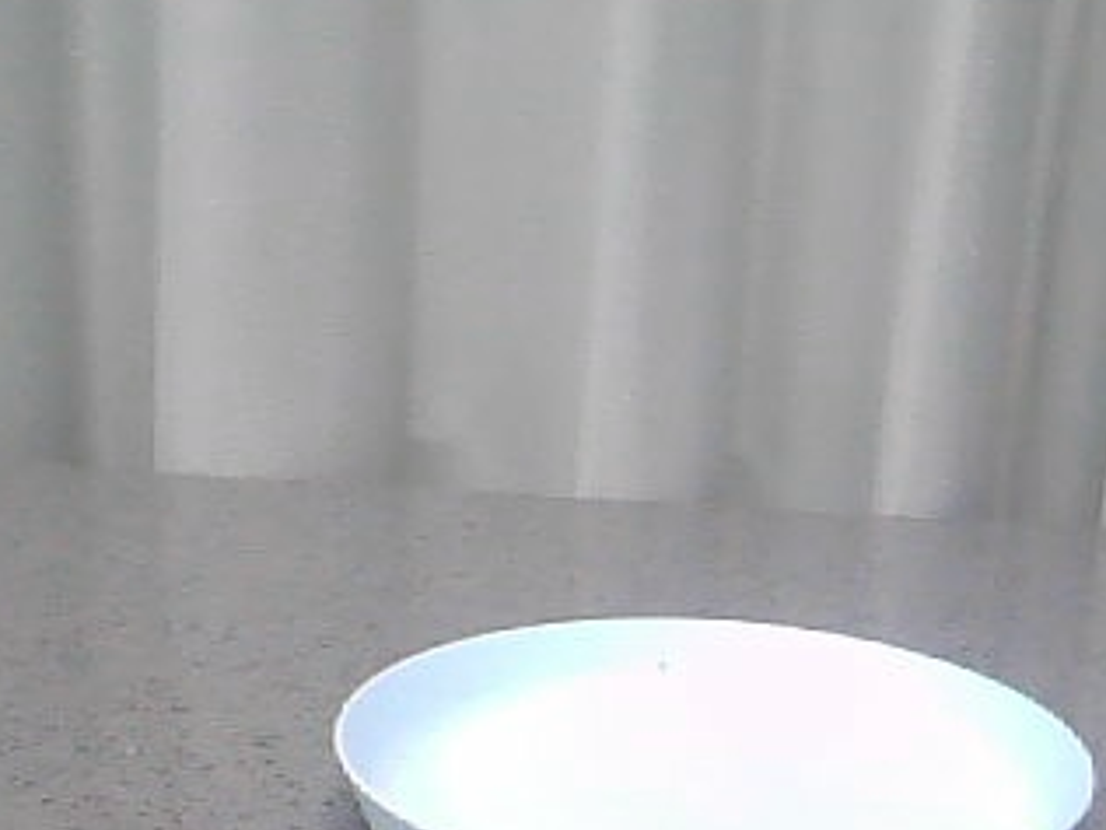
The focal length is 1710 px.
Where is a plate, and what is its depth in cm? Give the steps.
Location: (589, 782)
Endpoints: (347, 773), (1088, 792)
Size in pixels = sqrt((1088 - 347)**2 + (792 - 773)**2) = 741 px
Actual size ~ 17.3 cm
Depth = focal length * actual size / size in pixels = 1710 * 17.3 / 741 = 39.9 cm
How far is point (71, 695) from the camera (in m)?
0.47
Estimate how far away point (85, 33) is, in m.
0.69
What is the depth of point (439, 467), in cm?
75.2
